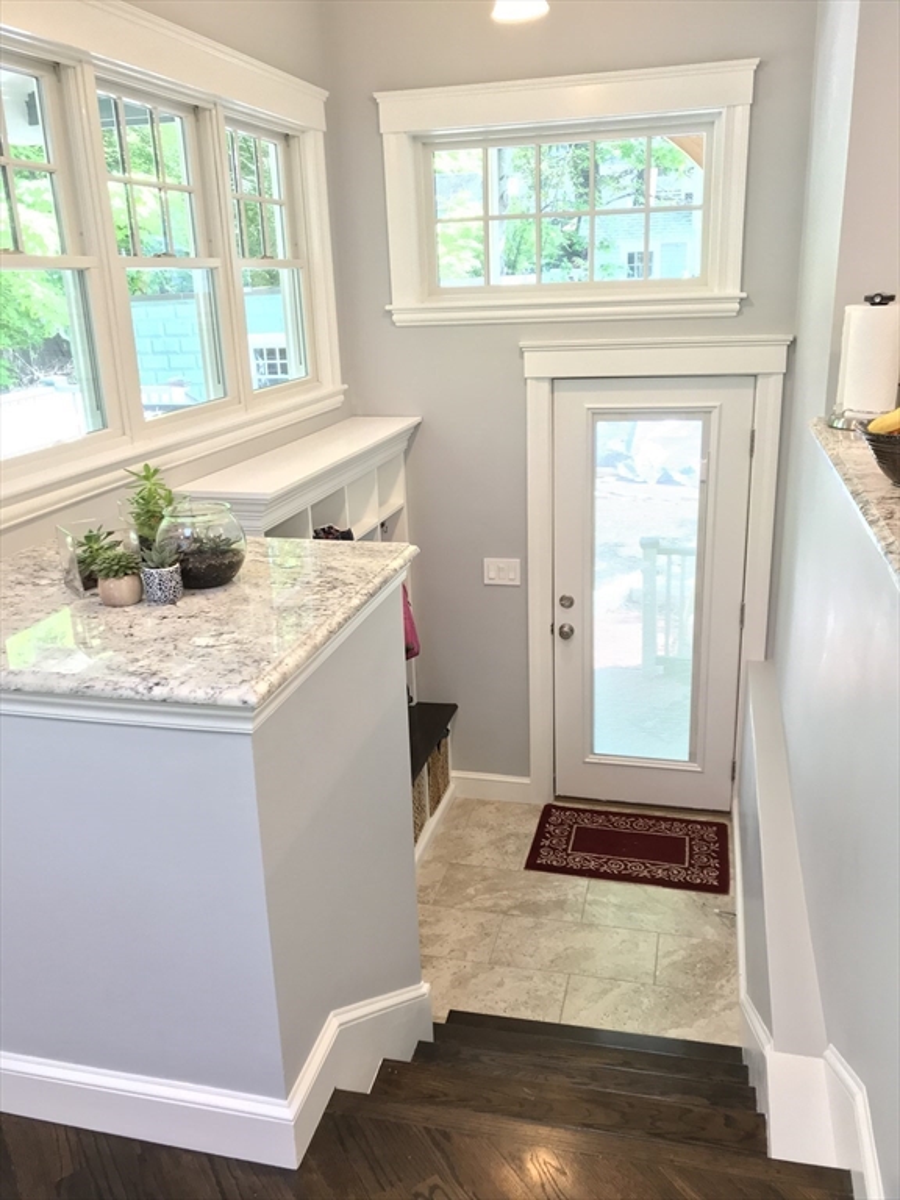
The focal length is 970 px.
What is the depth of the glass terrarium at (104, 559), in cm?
195.6
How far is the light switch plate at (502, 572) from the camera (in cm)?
449.5
